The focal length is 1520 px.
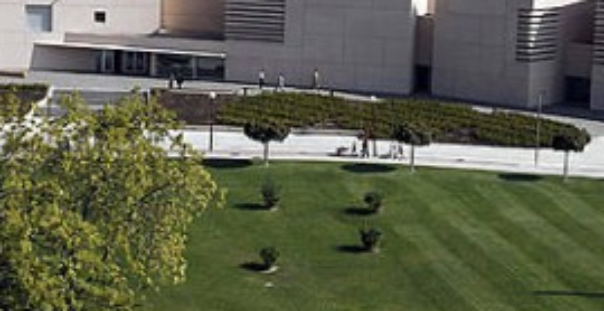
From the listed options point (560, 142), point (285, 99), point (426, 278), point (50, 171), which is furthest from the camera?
point (285, 99)

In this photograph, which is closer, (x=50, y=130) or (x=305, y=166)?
(x=50, y=130)

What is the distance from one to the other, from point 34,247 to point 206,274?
1027 centimetres

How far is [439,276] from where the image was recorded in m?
48.0

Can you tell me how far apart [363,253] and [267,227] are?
4.28 m

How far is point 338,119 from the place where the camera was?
70319 millimetres

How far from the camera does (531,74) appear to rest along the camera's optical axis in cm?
7571

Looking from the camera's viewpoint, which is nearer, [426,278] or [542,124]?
[426,278]

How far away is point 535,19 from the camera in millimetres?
75539

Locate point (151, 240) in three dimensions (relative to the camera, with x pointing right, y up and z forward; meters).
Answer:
(-4.06, -2.29, 40.83)

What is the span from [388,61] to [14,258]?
149 feet

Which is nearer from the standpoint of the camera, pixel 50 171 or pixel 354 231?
pixel 50 171

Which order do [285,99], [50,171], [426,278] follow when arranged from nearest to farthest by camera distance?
[50,171], [426,278], [285,99]

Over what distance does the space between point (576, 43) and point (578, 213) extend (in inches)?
976

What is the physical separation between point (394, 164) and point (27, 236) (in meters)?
27.2

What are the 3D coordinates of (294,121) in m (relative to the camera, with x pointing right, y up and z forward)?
(-0.36, 1.54, 69.89)

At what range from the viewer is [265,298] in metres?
45.5

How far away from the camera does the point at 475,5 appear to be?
253 ft

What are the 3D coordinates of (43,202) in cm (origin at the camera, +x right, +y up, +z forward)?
(-653, -119, 3822)

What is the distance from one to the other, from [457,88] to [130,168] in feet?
133

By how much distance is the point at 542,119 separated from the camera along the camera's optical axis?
7067 cm

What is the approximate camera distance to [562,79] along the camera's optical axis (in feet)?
257

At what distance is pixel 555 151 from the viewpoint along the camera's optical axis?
6463 centimetres
